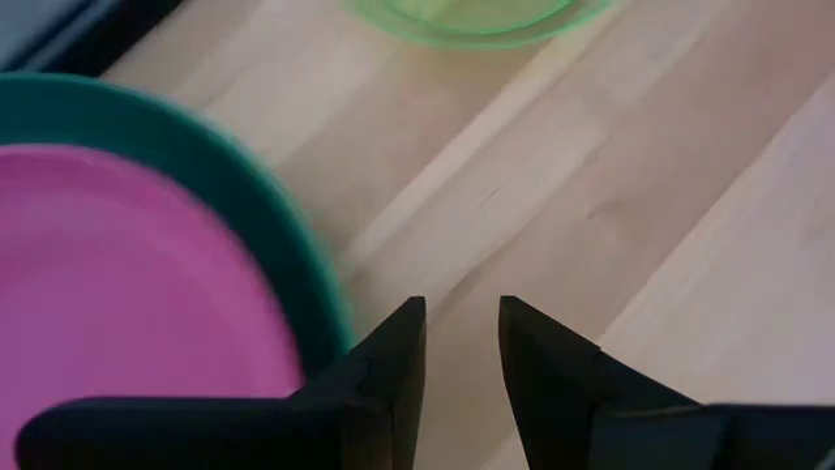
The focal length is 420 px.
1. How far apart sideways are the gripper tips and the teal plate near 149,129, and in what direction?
11.1 centimetres left
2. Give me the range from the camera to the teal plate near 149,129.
15.6 centimetres
